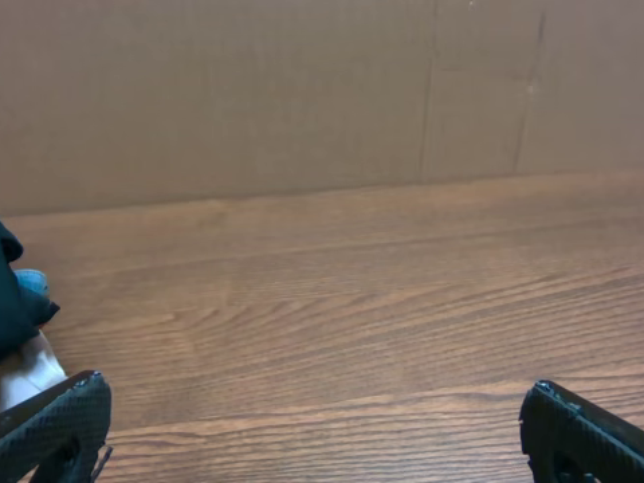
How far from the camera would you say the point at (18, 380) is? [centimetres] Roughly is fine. 28 centimetres.
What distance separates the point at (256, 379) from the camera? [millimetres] 323 millimetres.
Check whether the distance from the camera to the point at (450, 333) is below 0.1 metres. Nope.
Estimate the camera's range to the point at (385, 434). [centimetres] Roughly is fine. 28 centimetres.
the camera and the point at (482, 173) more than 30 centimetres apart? Yep.
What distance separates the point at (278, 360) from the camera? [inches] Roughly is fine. 13 inches.
